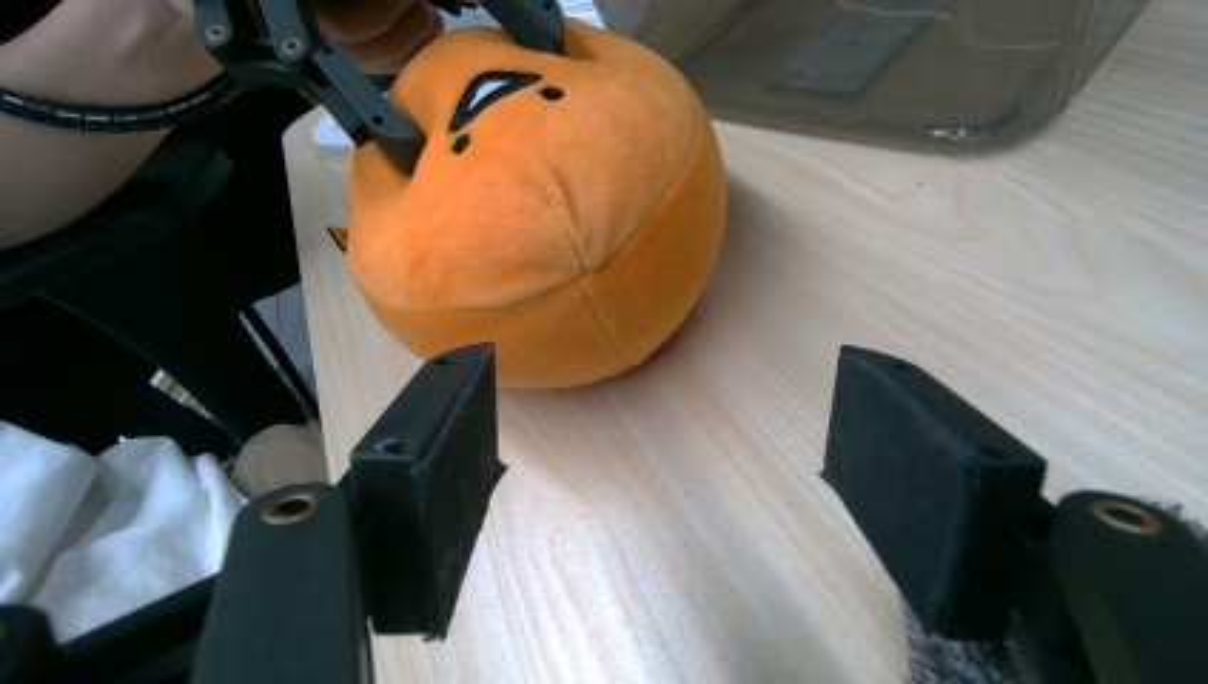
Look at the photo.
0.05 m of clearance, enough for the orange plush toy? Answer yes or no. No
How much distance separates the camera from the orange plush toy? In m, please. Roughly 0.151 m
